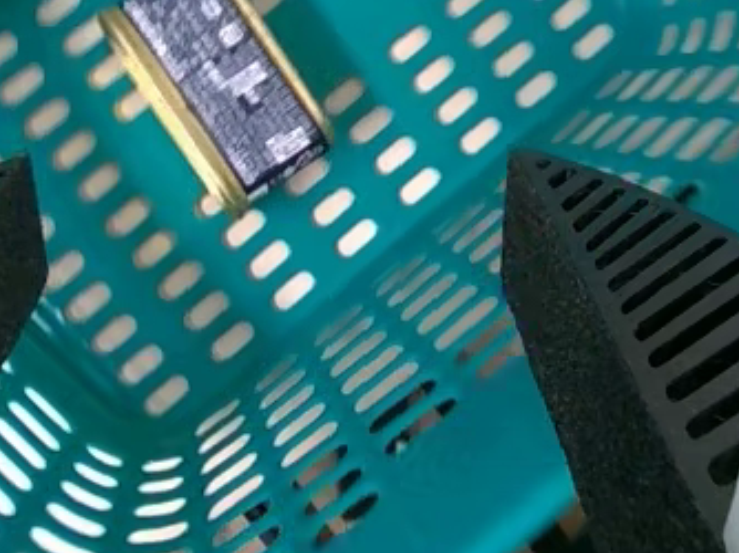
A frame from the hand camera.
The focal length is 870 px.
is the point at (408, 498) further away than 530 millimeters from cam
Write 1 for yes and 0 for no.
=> 0
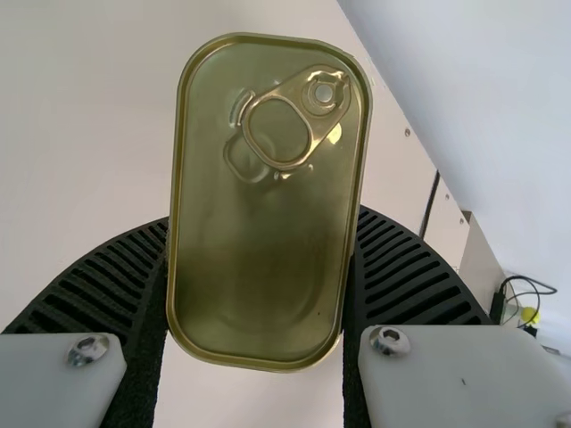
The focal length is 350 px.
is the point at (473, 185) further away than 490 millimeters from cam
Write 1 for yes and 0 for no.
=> 1
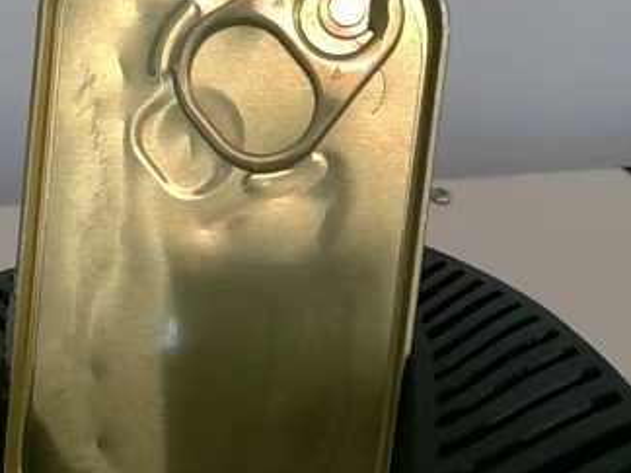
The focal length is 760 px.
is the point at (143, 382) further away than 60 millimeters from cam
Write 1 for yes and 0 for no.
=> 1
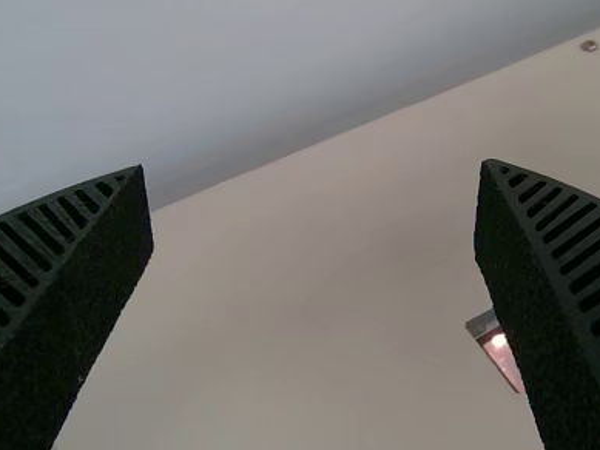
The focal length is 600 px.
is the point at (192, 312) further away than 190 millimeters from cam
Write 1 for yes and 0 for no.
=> 1
